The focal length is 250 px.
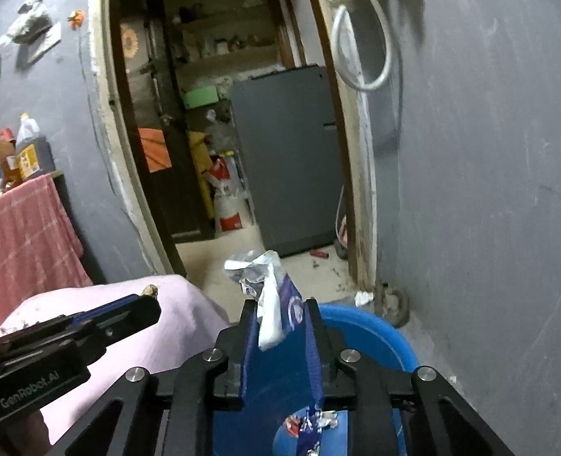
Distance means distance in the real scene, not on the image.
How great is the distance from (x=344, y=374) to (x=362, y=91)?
2.129 ft

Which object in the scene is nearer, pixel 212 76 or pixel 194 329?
pixel 194 329

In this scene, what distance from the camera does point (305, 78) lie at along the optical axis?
94.6 cm

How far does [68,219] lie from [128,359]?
2.228ft

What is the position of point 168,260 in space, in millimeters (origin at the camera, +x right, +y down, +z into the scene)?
(-399, 112, 836)

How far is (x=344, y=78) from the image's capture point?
523mm

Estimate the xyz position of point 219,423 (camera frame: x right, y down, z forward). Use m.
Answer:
(-0.082, 0.263, 0.261)

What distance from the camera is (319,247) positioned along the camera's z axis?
1293 millimetres

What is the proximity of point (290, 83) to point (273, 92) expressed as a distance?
0.270 ft

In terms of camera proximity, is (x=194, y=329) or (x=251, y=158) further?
(x=251, y=158)

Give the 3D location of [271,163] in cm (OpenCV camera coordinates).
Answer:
(-3.9, -27.6, 106.3)

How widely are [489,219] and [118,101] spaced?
1022 millimetres

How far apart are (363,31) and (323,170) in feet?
2.142

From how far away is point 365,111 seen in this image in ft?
2.161

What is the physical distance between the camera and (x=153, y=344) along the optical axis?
0.732ft

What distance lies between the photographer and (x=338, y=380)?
0.069m

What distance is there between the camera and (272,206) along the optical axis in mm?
1145

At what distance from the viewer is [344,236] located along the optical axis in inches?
46.39

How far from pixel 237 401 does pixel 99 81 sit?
863mm

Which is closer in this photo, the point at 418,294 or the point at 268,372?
the point at 268,372

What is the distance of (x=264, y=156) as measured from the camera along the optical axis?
3.428 feet

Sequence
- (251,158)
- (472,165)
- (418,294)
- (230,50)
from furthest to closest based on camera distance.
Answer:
(230,50) > (251,158) > (418,294) > (472,165)

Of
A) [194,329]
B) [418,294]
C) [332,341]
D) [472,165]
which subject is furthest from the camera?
[418,294]
